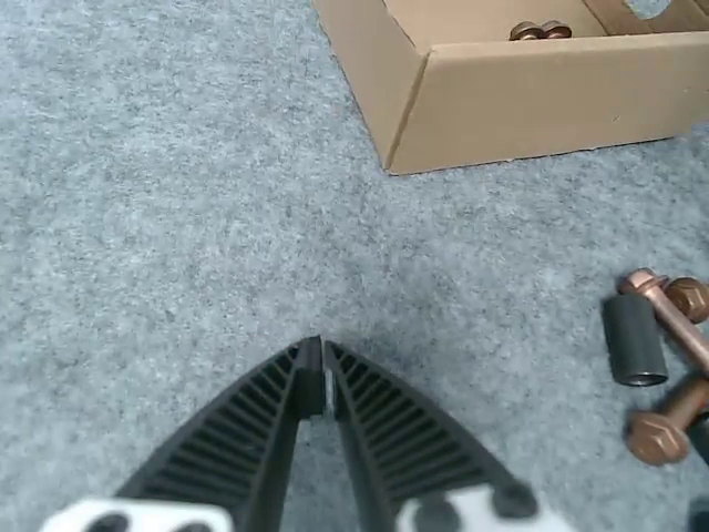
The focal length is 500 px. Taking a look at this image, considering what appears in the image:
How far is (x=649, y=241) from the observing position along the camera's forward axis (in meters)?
0.245

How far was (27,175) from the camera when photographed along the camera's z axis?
198 mm

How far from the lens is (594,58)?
0.199 m

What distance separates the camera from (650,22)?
0.966 ft

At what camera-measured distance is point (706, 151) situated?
0.944 feet

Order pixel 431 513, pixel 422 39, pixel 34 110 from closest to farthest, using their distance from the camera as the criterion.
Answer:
pixel 431 513 < pixel 34 110 < pixel 422 39

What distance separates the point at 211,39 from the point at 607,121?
0.660ft

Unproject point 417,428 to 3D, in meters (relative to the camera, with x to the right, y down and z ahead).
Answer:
(0.013, 0.032, 0.098)

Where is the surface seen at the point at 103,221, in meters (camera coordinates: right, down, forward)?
(-0.097, -0.018, 0.195)

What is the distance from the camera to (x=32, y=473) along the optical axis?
5.96 inches

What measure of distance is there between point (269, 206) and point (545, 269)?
4.94 inches

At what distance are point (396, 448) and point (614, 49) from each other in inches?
7.28

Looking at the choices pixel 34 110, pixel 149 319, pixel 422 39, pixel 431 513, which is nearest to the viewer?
pixel 431 513

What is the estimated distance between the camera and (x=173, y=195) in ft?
0.678

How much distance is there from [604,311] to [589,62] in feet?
0.338

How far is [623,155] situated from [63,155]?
0.274 meters

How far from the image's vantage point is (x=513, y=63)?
0.624 feet

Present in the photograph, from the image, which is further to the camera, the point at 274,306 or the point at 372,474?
the point at 274,306

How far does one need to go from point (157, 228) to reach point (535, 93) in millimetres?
164

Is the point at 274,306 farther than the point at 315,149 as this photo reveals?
No

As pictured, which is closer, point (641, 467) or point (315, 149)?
point (641, 467)

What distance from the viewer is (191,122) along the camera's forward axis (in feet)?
0.746

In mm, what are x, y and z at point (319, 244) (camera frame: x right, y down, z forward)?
(-14, -9, 209)
